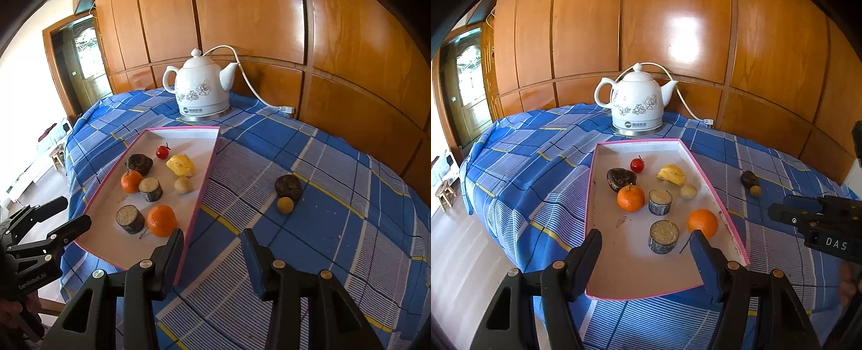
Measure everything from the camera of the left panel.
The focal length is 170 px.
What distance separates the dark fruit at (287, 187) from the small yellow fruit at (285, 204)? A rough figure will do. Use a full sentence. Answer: The estimated distance from the small yellow fruit at (285, 204) to the dark fruit at (287, 187) is 3 cm.
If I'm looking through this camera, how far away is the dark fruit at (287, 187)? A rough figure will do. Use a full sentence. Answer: The z-distance from the camera to the dark fruit at (287, 187) is 23 cm.
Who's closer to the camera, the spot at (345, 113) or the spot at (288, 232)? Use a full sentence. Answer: Of the spot at (345, 113) and the spot at (288, 232), the lower depth value goes to the spot at (288, 232).
